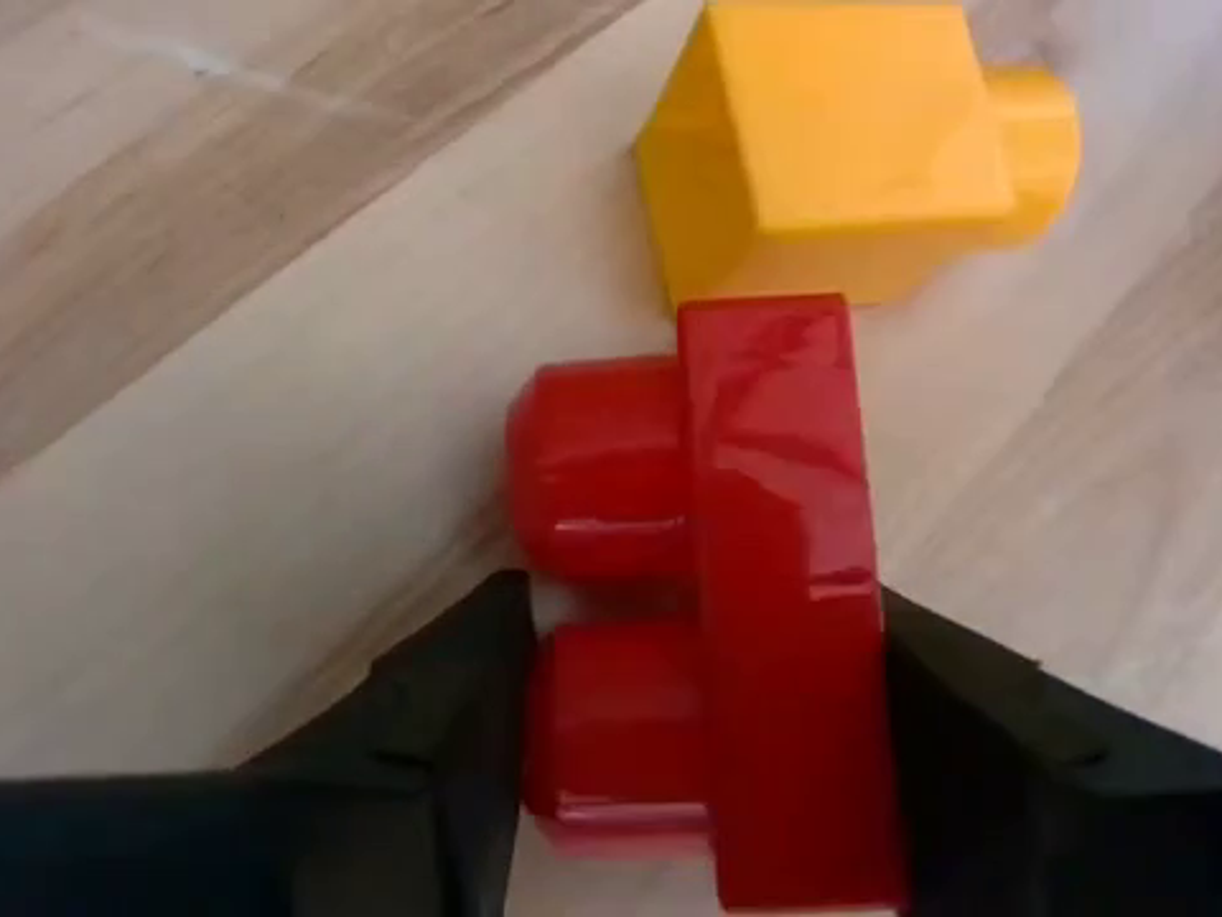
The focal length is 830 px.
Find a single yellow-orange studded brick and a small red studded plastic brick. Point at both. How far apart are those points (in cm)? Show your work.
Single yellow-orange studded brick: pixel (838, 141), depth ≈ 9.5 cm
Small red studded plastic brick: pixel (737, 599), depth ≈ 8.7 cm
Offset across the image ≈ 5.3 cm
Depth offset = 9.5 - 8.7 = 0.8 cm
Total distance = √(offset across the image² + depth offset²) = √(5.3² + 0.8²) = 5.4 cm
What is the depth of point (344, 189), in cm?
11.1
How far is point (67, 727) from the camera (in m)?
0.091
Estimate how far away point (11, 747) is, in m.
0.089
